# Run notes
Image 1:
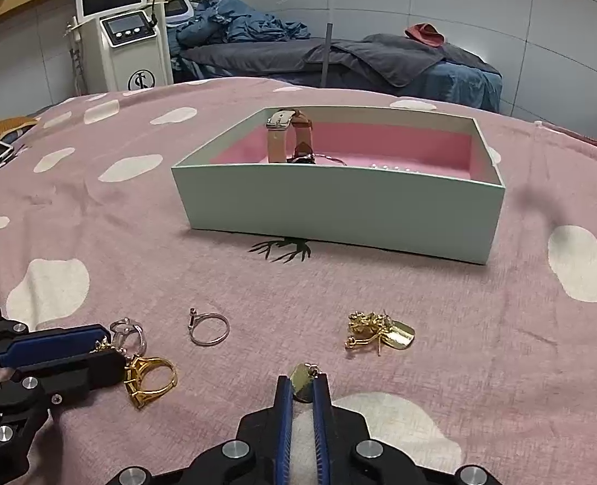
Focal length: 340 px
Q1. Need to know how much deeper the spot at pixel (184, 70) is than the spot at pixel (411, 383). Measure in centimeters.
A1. 155.6 cm

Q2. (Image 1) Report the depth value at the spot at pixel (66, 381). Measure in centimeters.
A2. 10.3 cm

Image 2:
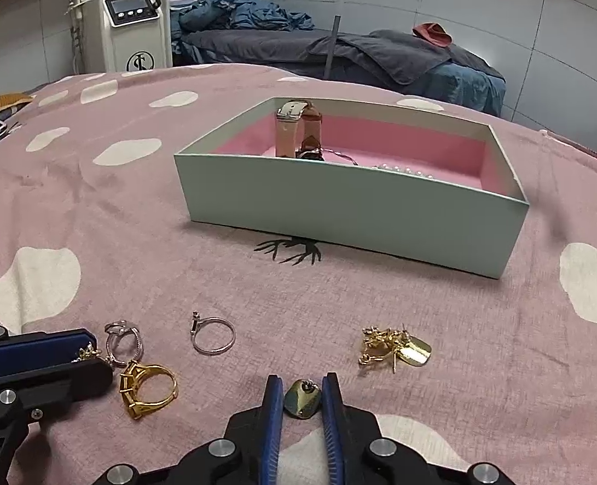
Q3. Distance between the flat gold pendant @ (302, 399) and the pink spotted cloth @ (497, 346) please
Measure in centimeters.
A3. 9.0 cm

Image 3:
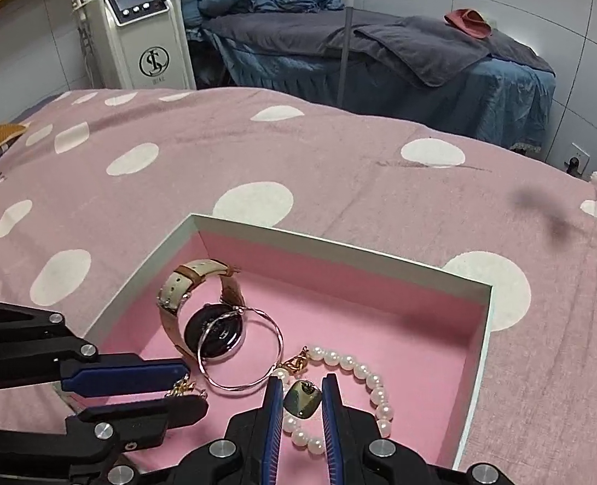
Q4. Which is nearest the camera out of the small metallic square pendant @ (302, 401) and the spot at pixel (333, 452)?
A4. the spot at pixel (333, 452)

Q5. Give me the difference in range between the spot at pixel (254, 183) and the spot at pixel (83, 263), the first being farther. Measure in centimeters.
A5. 5.8 cm

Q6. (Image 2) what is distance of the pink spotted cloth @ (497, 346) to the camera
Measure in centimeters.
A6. 12.6 cm

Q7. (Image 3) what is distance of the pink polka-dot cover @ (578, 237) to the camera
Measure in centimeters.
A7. 21.4 cm

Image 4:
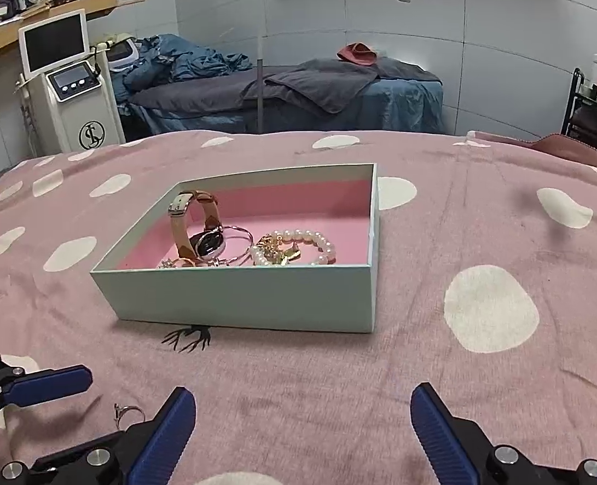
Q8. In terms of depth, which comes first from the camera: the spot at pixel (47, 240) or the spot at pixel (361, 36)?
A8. the spot at pixel (47, 240)

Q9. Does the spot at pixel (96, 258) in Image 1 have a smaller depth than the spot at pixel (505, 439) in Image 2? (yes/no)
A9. no

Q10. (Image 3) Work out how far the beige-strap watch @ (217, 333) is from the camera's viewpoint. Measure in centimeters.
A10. 19.5 cm

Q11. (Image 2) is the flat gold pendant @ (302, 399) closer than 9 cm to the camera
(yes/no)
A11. no

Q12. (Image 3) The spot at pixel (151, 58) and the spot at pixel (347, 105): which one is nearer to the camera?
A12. the spot at pixel (347, 105)

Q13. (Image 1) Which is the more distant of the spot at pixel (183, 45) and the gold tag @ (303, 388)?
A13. the spot at pixel (183, 45)

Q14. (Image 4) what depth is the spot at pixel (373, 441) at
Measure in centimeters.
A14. 12.9 cm

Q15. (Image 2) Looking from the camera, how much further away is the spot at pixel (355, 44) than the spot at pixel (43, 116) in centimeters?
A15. 37.2 cm

